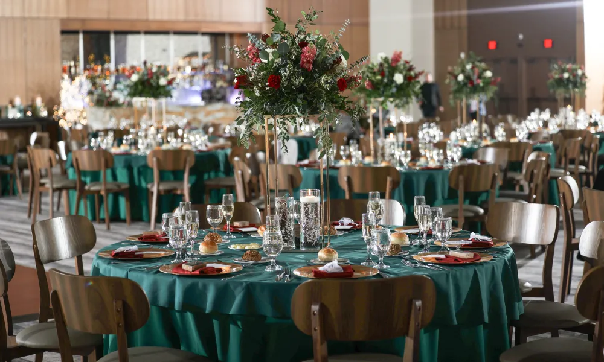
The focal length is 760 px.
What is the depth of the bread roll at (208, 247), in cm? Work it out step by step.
Edge pixels: (199, 247), (218, 247)
Physical span ≈ 8.8 cm
Span in the image = 218 − 199 = 19 px
Distance = focal length × physical span ÷ span in the image = 760 × 8.8 ÷ 19 = 352.0 cm
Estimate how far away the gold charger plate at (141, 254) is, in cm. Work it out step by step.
Edge pixels: (99, 256), (174, 251)
Physical span ≈ 34.5 cm
Span in the image = √((174 − 99)² + (256 − 251)²) = 75 px
Distance = focal length × physical span ÷ span in the image = 760 × 34.5 ÷ 75 = 349.6 cm
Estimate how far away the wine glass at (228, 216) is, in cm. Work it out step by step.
Edge pixels: (228, 193), (228, 239)
Physical span ≈ 23.5 cm
Span in the image = 239 − 193 = 46 px
Distance = focal length × physical span ÷ span in the image = 760 × 23.5 ÷ 46 = 388.3 cm
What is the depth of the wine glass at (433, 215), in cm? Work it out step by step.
Edge pixels: (433, 206), (433, 243)
Physical span ≈ 16.9 cm
Span in the image = 243 − 206 = 37 px
Distance = focal length × physical span ÷ span in the image = 760 × 16.9 ÷ 37 = 347.1 cm
